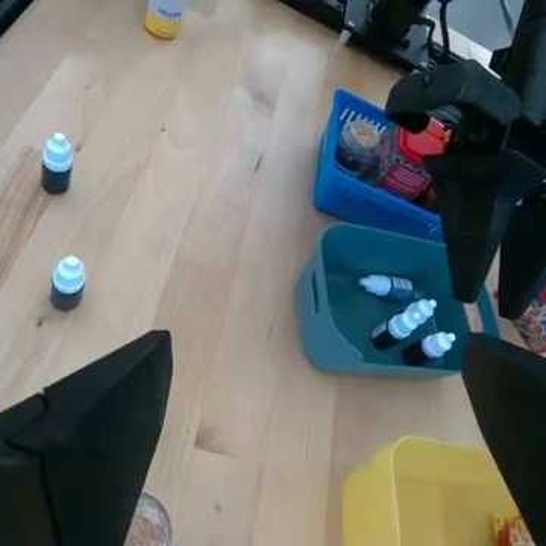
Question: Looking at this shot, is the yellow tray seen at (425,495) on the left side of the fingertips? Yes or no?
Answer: No

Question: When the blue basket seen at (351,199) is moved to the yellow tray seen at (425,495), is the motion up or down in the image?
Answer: down

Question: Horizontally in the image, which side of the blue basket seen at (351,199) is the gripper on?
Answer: left

